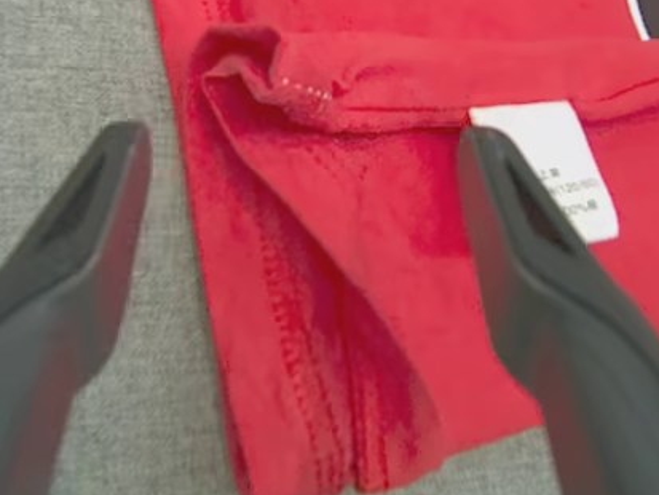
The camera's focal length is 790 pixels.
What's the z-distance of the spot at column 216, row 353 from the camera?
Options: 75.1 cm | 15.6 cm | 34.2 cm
15.6 cm
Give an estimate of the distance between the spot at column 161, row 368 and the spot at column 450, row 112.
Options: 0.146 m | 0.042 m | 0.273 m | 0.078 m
0.078 m
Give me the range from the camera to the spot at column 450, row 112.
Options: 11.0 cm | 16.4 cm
16.4 cm
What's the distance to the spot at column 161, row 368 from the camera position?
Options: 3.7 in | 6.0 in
6.0 in
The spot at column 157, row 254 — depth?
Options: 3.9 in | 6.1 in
6.1 in
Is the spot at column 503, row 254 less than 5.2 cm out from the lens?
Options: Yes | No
No
